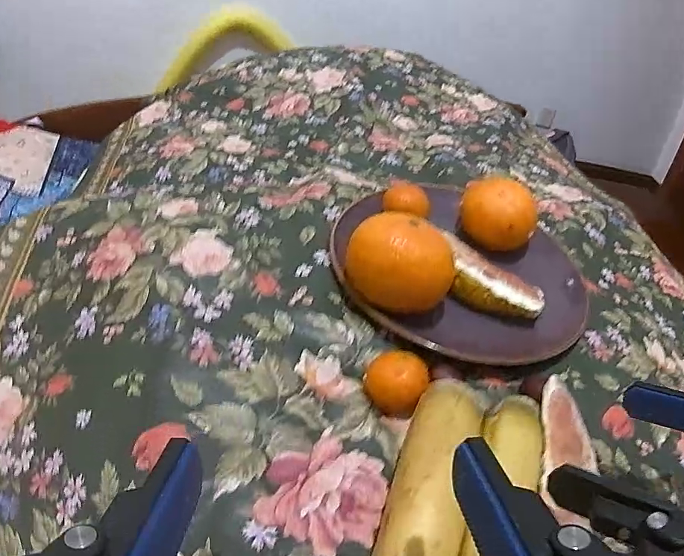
Pixel [654, 429] lies at a distance from the small mandarin @ [405, 198] of about 24.4 cm.
Along the camera's viewing axis, the dark round plate @ [554, 301] is 31.4 cm out.
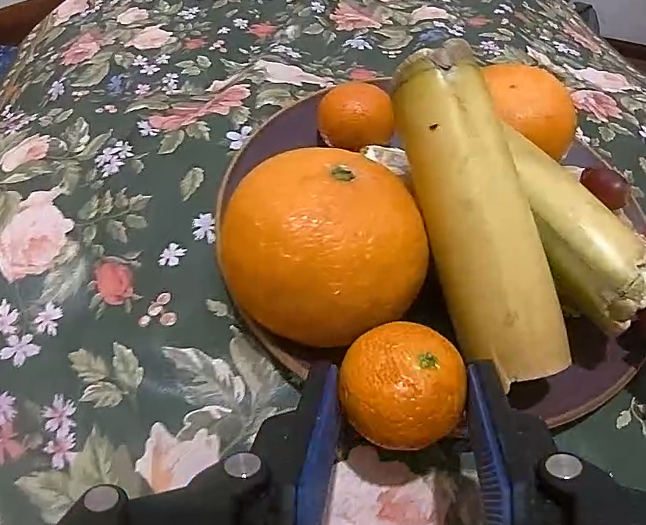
Pixel [115, 262] lies at a distance from pixel [507, 189] of about 14.7 cm.
Along the camera's viewing axis, the small mandarin @ [403, 383] is 10.7 cm out.
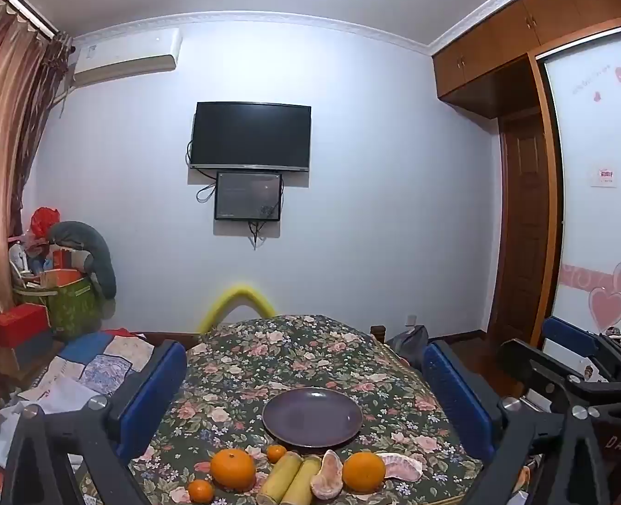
The empty purple plate @ [311, 417] lies at a distance from the peeled pomelo segment @ [328, 474] of about 18.4 cm.
Along the camera's viewing axis, the empty purple plate @ [311, 417] is 49.7 cm out.
